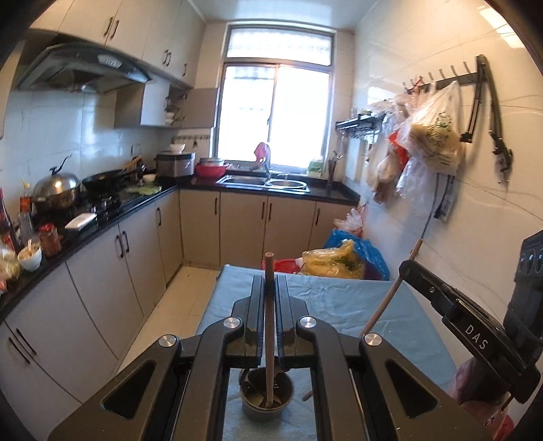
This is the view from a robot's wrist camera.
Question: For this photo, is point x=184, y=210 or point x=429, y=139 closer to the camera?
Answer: Point x=429, y=139.

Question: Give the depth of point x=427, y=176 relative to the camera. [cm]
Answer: 66 centimetres.

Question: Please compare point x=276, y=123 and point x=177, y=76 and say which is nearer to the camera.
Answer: Point x=177, y=76.

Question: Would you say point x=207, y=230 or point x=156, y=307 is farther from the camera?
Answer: Point x=207, y=230.

